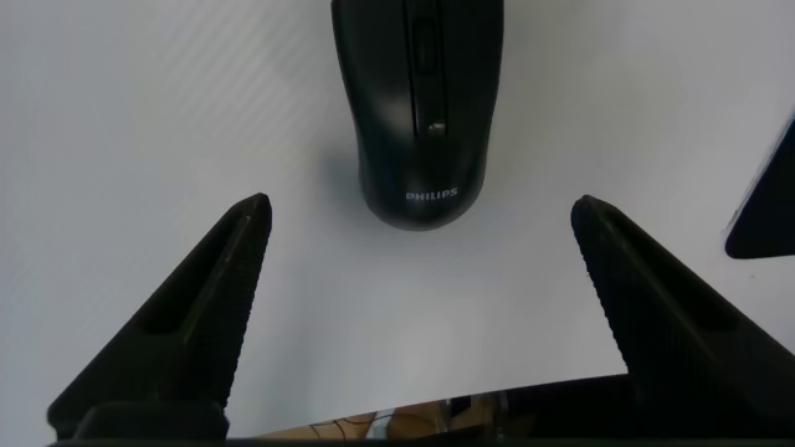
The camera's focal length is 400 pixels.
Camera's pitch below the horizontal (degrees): 56
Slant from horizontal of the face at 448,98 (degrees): 9
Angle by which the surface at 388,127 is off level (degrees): 19
